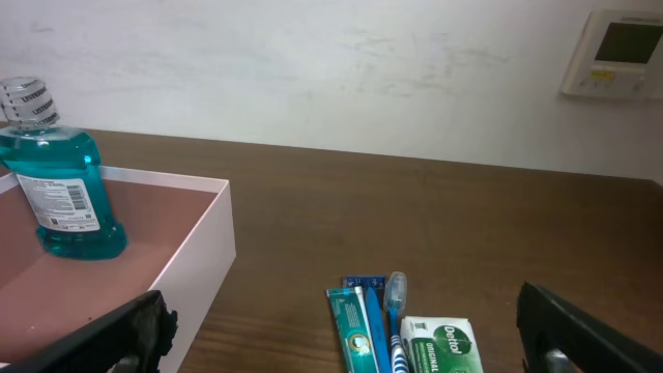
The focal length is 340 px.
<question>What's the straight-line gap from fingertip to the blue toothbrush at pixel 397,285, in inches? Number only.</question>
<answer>9.0</answer>
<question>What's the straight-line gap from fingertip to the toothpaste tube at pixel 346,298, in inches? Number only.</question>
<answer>8.7</answer>
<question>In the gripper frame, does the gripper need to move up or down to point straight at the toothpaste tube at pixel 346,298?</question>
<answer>down</answer>
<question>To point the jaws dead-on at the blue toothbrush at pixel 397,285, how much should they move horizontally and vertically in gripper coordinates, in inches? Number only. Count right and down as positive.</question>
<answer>[2.4, 5.5]</answer>
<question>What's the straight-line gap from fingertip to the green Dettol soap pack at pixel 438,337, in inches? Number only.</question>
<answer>7.6</answer>
